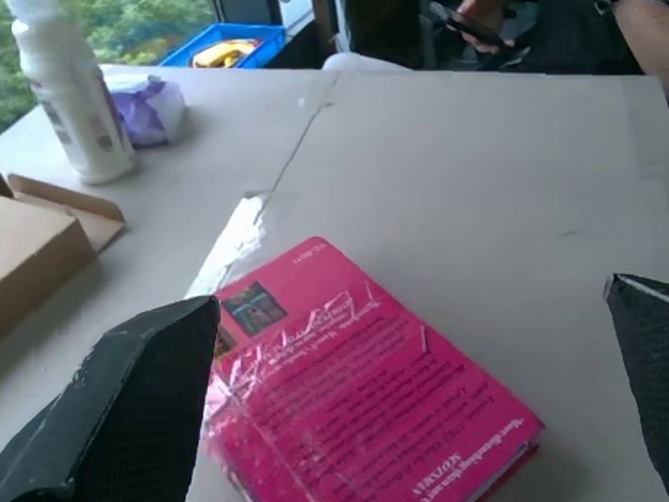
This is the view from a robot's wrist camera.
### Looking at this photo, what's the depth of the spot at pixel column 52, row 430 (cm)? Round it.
6

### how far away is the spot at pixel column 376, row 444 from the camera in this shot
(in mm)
279

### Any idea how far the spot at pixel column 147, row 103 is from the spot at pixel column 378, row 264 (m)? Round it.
0.31

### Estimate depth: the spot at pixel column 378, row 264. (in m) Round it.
0.43

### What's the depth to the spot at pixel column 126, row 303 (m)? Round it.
0.43

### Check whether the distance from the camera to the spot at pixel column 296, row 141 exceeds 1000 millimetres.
No.

